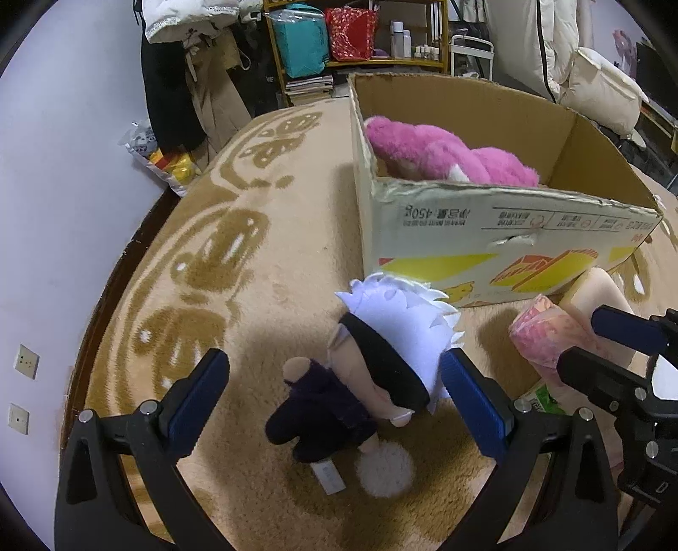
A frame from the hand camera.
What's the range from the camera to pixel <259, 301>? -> 18.6cm.
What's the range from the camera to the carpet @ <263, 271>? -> 20.1cm.
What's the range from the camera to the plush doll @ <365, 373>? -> 11.0cm.
